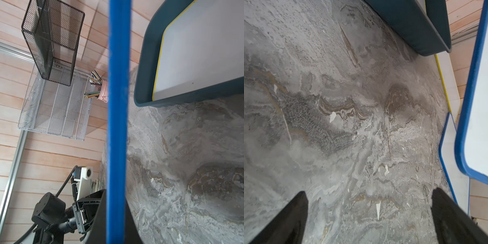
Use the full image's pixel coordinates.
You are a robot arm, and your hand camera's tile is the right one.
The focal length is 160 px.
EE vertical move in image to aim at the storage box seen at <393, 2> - up
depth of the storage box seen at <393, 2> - 0.242 m
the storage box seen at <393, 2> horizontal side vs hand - right
